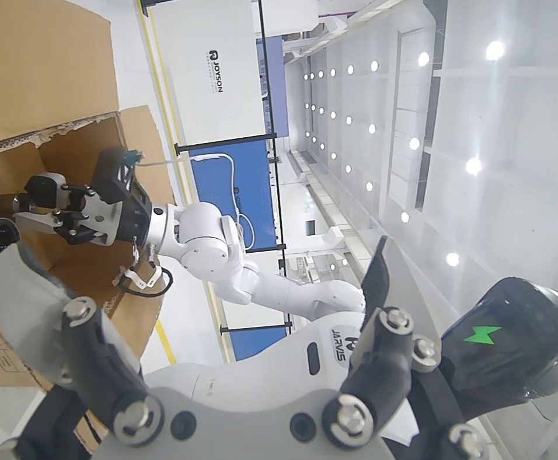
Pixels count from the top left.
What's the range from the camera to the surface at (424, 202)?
243.5 inches
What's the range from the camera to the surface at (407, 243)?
259.6 inches
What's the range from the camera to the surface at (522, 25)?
153.7 inches
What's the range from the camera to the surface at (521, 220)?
176.4 inches
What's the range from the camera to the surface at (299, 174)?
333.1 inches
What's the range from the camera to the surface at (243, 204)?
132.4 inches
